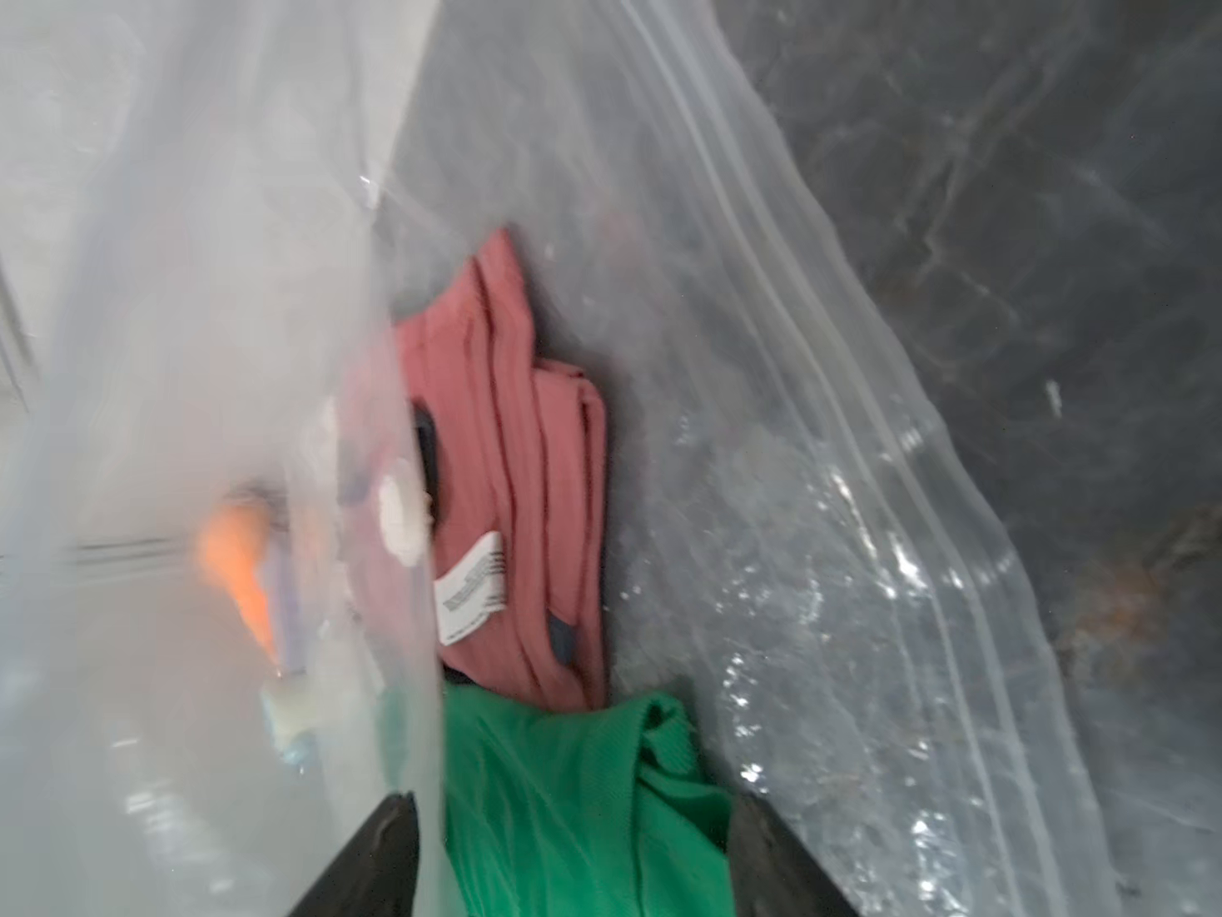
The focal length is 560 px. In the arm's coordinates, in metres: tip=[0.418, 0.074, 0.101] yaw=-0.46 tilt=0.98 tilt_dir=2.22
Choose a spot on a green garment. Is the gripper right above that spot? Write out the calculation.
Green garment: pixel (588, 760)
Spot straight below the gripper: (850, 694)
Offset right in the image ≈ -0.092 m
Offset up in the image ≈ -0.052 m
Image right, in the arm's axes = (cos(yaw), sin(yaw)) = (cos(-0.46), sin(-0.46)) = (0.896, -0.444)
Image up, in the arm's axes = (-sin(yaw), cos(yaw)) = (0.444, 0.896)
Move = offset right × image right + offset up × image up = -0.092 × (0.896, -0.444) + (-0.052) × (0.444, 0.896) = (-0.106, -0.006) m
Target = tip + move = (0.418, 0.074) + (-0.106, -0.006) = (0.312, 0.068) m
Distance to move = √((-0.106)² + (-0.006)²) = 0.106 m
Lined up (within 0.02 m)? 0.106 ≥ 0.02, so no
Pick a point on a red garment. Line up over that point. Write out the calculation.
Red garment: pixel (519, 433)
Spot straight below the gripper: (850, 694)
Offset right in the image ≈ -0.142 m
Offset up in the image ≈ 0.064 m
Image right, in the arm's axes = (cos(yaw), sin(yaw)) = (cos(-0.46), sin(-0.46)) = (0.896, -0.444)
Image up, in the arm's axes = (-sin(yaw), cos(yaw)) = (0.444, 0.896)
Move = offset right × image right + offset up × image up = -0.142 × (0.896, -0.444) + 0.064 × (0.444, 0.896) = (-0.099, 0.120) m
Target = tip + move = (0.418, 0.074) + (-0.099, 0.120) = (0.319, 0.194) m
Distance to move = √((-0.099)² + 0.120²) = 0.156 m
Lined up before moving (within 0.02 m)? 0.156 ≥ 0.02, so no
